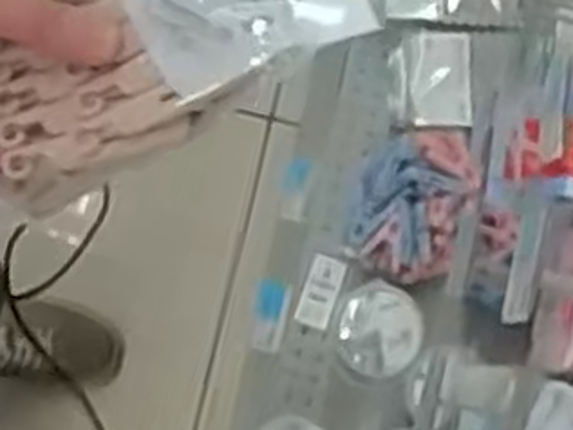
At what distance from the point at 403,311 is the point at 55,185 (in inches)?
36.57

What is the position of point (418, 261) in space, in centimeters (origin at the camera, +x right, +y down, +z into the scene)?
(15.0, 5.1, 140.2)

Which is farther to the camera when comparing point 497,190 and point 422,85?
point 422,85

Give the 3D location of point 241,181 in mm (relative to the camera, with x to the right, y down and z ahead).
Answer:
(-59, -44, 1586)

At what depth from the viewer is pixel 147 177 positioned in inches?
64.91

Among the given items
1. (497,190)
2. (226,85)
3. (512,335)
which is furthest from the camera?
(512,335)

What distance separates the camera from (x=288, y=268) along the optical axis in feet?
4.836

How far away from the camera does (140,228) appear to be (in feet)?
5.346

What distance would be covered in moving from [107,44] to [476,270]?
96.5 centimetres

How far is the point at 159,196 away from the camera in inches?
64.35

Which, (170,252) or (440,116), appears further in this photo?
(170,252)

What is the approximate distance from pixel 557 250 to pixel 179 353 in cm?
61.5

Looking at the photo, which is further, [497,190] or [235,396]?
[235,396]

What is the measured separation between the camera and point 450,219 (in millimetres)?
1382

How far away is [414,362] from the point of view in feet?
4.446

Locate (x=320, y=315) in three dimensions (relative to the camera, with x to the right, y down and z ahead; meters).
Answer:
(0.040, 0.117, 1.452)

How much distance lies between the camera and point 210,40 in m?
0.442

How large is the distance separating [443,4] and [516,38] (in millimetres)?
93

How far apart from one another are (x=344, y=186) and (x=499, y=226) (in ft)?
0.613

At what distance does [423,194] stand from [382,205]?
2.06 inches

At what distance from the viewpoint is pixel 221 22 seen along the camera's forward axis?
0.441m

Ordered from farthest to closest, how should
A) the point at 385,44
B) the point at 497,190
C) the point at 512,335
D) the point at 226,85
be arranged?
the point at 385,44
the point at 512,335
the point at 497,190
the point at 226,85

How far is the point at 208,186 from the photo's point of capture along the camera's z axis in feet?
5.254
